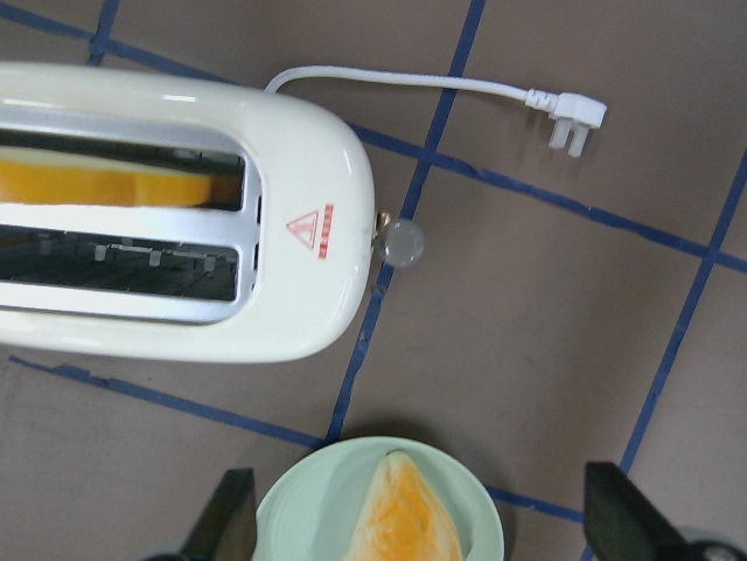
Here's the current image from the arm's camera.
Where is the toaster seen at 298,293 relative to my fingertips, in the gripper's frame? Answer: 48 mm left; 45 mm up; 90 mm forward
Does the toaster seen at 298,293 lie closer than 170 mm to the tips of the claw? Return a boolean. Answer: true
